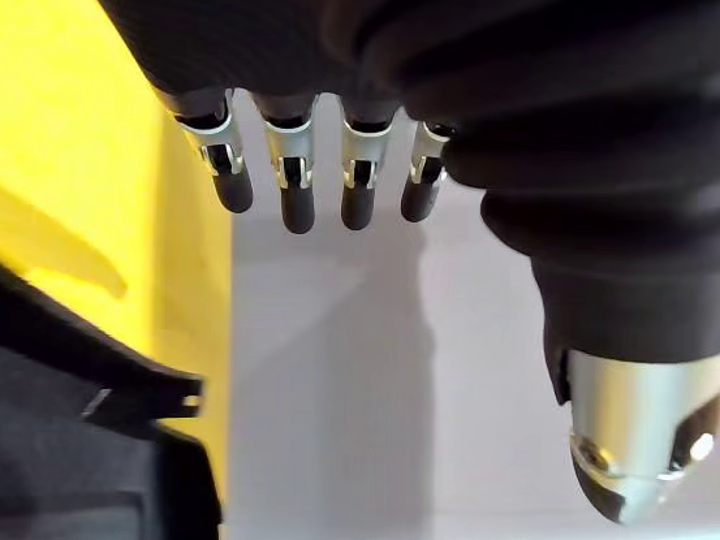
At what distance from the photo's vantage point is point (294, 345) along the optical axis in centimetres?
69.7

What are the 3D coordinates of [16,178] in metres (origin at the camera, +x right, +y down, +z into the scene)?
(-0.128, -0.034, 0.150)

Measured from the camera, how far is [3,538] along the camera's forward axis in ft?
0.31

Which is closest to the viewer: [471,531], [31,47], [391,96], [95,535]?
[391,96]

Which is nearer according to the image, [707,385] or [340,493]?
[707,385]

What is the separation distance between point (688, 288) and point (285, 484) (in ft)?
2.21

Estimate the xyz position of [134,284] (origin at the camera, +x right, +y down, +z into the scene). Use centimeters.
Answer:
(-13.1, 0.9, 23.2)

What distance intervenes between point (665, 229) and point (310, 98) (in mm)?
87

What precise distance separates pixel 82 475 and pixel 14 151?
0.390 feet

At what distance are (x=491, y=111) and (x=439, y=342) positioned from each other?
0.68 m

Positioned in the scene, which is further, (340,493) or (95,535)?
(340,493)

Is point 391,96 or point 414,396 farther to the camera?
point 414,396

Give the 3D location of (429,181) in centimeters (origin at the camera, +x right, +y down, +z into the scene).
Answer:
(3.4, -4.4, 19.6)

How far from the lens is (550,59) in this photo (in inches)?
2.03

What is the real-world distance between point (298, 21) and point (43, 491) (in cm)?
13.1

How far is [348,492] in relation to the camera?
63.1 centimetres

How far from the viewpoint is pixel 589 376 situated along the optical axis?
133 mm

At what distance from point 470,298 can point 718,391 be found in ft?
2.05

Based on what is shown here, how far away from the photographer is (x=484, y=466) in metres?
0.65

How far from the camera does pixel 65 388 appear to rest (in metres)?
0.11

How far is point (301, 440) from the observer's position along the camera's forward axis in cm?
65.2

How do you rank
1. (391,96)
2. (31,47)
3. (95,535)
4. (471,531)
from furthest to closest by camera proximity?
1. (471,531)
2. (31,47)
3. (95,535)
4. (391,96)

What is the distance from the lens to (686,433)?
5.33 inches
